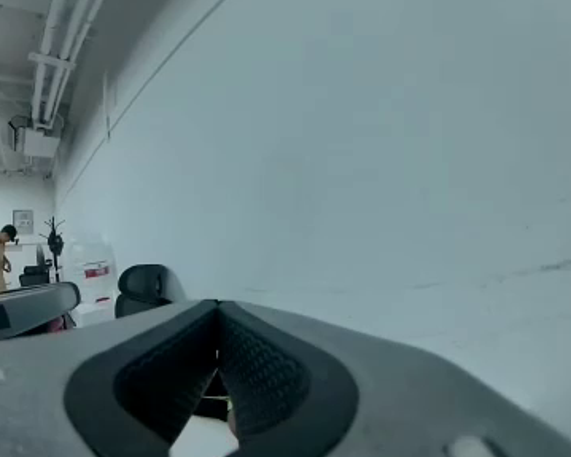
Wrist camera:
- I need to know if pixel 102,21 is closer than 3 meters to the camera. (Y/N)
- Y
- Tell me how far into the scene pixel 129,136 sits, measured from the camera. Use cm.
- About 118.8 centimeters from the camera.
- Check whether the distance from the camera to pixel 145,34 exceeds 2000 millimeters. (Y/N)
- N
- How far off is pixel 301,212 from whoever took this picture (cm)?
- The camera is 62.3 centimeters from pixel 301,212.
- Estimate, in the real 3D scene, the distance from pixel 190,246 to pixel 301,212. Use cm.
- Approximately 50.9 centimeters.
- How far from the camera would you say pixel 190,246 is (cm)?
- Looks like 90.0 centimeters.
